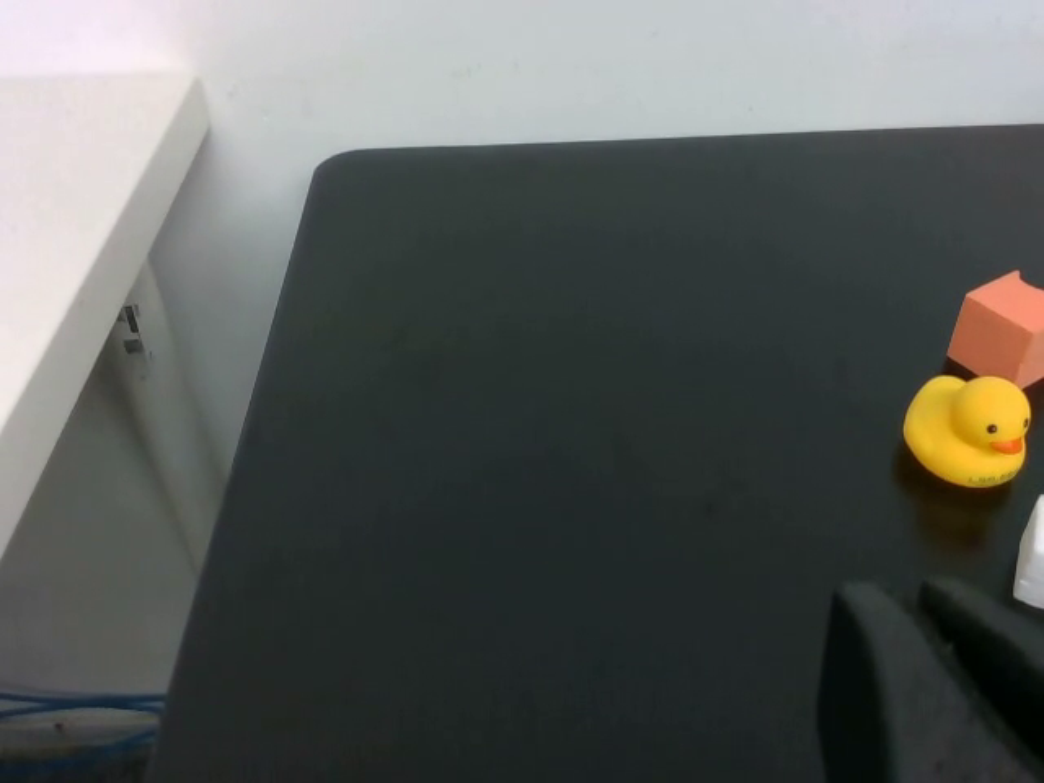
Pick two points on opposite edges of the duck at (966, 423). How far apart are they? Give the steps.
Physical size ≈ 4.3 cm
Endpoints: (965, 485), (968, 382)
Size in pixels = √((968 − 965)² + (485 − 382)²) = 103 px
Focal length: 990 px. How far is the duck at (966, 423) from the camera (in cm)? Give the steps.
Depth = focal length × physical size ÷ size in pixels = 990 × 4.3 ÷ 103 = 41.3 cm
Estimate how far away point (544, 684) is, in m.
0.350
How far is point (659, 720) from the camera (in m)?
0.340
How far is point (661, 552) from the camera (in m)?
0.396
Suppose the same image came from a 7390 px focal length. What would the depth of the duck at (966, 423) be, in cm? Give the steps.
Depth = focal length × physical size ÷ size in pixels = 7390 × 4.3 ÷ 103 = 308.5 cm
